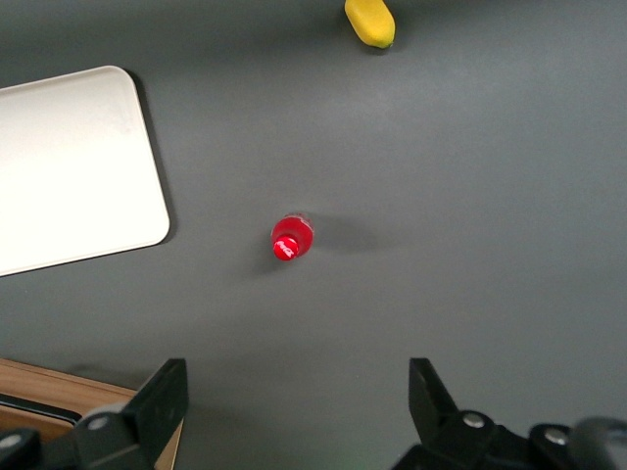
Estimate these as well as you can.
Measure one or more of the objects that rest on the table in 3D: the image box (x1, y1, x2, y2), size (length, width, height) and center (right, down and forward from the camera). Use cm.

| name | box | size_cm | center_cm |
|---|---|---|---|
| red bottle | [270, 212, 314, 261] | [4.9, 4.7, 14.7] | [-2.6, -0.3, 51.9] |

